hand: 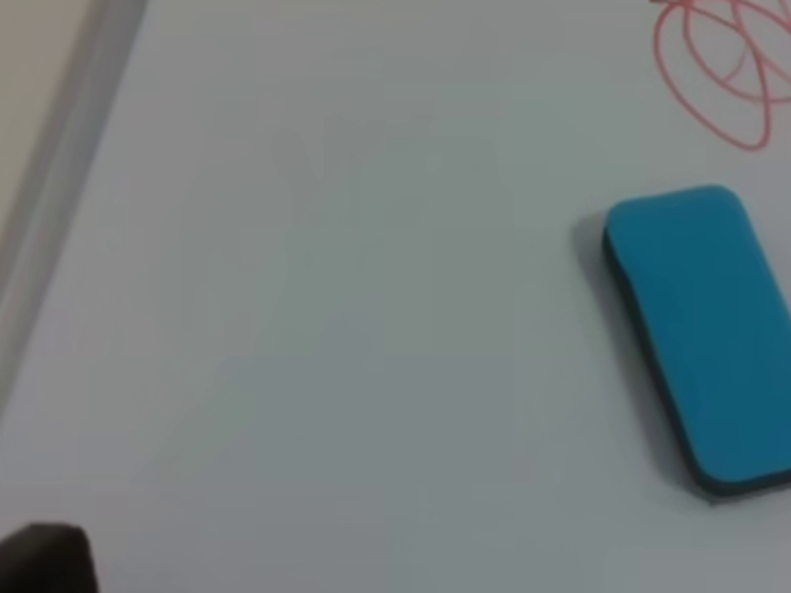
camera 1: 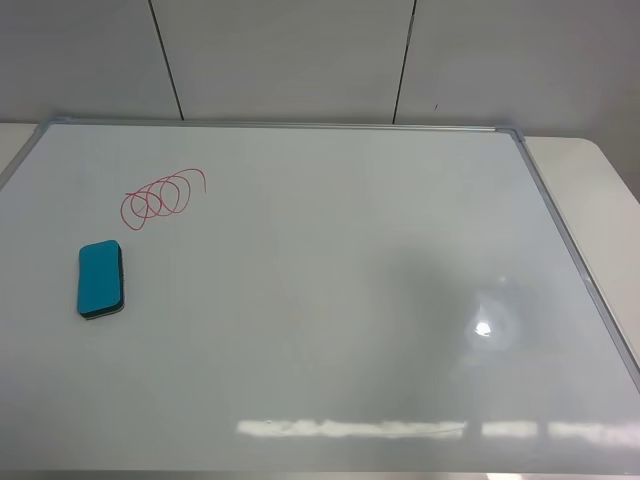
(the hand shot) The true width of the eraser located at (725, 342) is 4.9 cm.
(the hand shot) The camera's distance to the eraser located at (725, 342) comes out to 37.6 cm.
